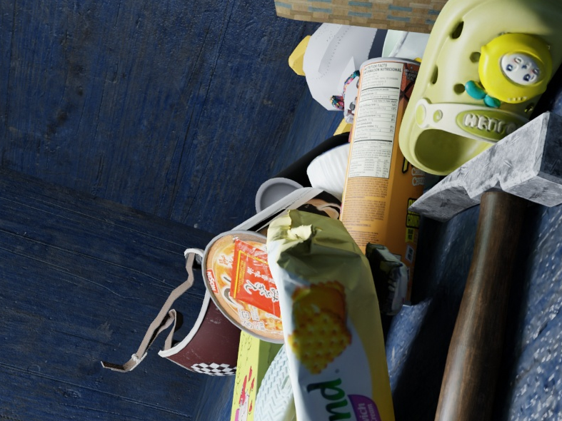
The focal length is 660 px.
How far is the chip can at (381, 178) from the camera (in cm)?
59.9
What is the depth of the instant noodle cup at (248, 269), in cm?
64.2
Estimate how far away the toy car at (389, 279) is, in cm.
50.3
